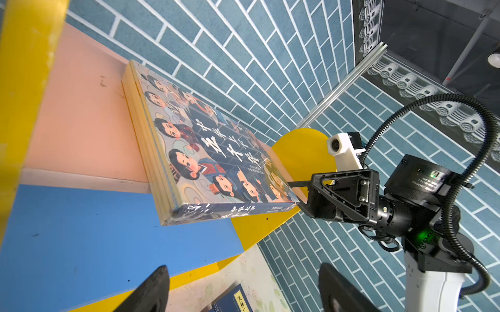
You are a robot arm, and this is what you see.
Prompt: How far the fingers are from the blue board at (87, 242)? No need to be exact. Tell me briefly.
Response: 348 mm, roughly.

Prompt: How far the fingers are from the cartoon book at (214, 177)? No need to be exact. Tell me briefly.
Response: 78 mm, roughly.

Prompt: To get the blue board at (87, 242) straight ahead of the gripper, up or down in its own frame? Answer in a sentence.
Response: It's down in the gripper's frame.

